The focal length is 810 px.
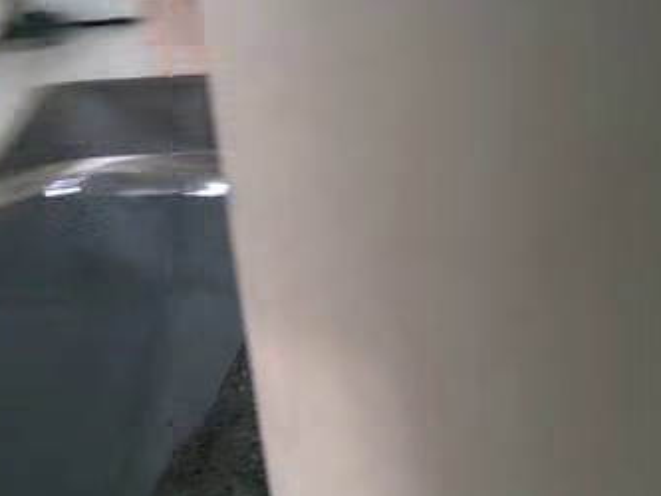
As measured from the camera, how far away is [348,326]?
51 mm

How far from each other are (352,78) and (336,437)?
2.6cm

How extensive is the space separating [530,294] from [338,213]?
12 mm

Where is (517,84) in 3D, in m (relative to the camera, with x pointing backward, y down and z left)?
(-0.040, -0.008, -0.010)

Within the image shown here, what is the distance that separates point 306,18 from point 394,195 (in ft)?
0.036

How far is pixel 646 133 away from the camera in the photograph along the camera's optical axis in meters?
0.039

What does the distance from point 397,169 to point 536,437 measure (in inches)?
0.74

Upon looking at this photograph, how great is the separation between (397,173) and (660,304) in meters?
0.016

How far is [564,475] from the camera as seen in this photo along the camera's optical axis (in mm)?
49

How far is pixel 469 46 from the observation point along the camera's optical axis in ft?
0.133

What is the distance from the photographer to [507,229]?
43 millimetres

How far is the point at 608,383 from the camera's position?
45 millimetres

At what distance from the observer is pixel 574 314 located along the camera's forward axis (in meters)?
0.044

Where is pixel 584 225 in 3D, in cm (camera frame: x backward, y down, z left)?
(-4.2, -0.1, -1.4)

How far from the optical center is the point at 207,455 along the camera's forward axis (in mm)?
71

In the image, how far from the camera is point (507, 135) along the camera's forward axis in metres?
0.041

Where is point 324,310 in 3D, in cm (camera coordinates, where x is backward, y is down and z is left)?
(-5.2, 0.4, 0.0)
